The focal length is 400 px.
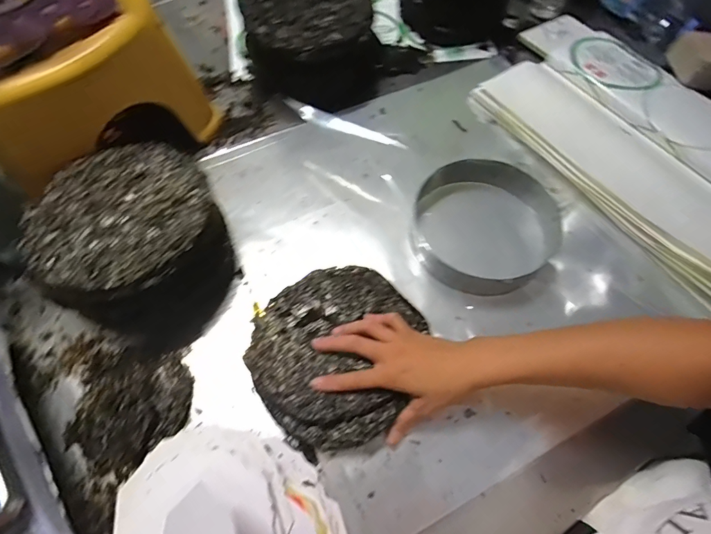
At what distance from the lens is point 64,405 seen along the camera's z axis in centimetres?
45.8

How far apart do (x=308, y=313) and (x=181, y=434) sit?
0.606 ft

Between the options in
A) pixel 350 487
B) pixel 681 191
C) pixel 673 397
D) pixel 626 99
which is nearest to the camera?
pixel 673 397

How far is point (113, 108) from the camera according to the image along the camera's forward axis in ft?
1.783

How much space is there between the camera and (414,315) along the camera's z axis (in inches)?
19.10

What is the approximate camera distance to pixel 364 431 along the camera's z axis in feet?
1.384

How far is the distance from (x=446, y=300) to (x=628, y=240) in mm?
292

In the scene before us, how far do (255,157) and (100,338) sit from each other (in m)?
0.330

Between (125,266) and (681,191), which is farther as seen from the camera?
(681,191)

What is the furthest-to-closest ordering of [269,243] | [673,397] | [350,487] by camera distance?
[269,243] → [350,487] → [673,397]

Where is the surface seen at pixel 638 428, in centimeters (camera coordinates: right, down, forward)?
(35.0, 20.0, 48.9)

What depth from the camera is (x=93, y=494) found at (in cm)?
41.6

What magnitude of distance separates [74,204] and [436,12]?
68.0 centimetres

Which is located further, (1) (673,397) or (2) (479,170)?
(2) (479,170)

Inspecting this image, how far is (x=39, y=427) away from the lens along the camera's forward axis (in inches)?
17.31

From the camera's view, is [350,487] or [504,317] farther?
[504,317]

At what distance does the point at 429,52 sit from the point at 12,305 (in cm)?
77.9

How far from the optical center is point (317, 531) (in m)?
0.374

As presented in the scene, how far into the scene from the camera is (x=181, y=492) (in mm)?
376

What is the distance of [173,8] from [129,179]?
511 millimetres

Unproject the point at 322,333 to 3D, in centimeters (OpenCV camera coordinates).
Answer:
(-3.9, 8.0, 47.2)

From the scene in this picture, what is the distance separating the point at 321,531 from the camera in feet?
1.233

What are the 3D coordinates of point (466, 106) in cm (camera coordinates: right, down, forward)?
(19.4, -28.1, 69.5)
